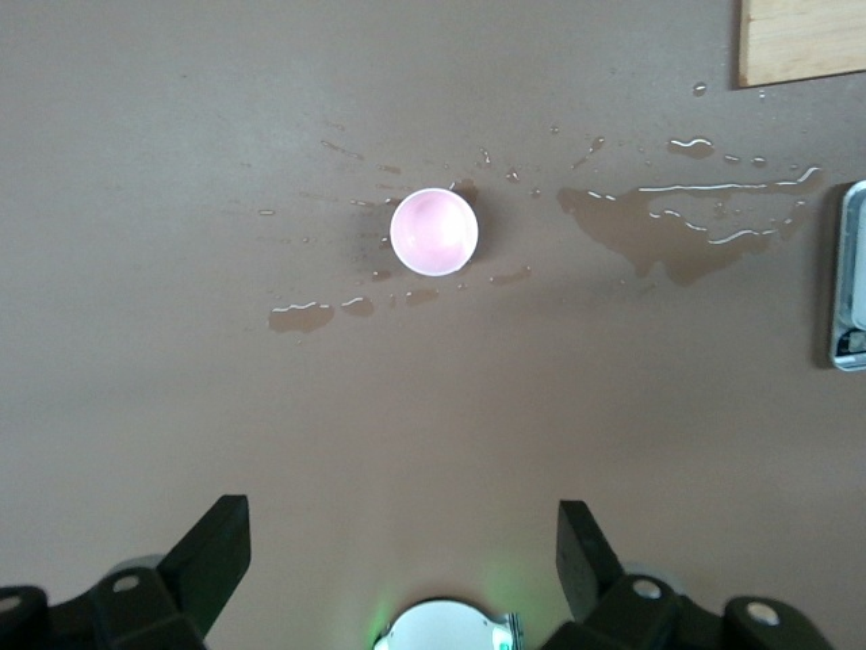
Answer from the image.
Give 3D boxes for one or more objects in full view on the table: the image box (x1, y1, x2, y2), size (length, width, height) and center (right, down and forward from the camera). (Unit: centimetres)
pink cup: [390, 188, 478, 276], [7.6, 7.6, 7.3], [0.1, -9.2, 50.8] cm

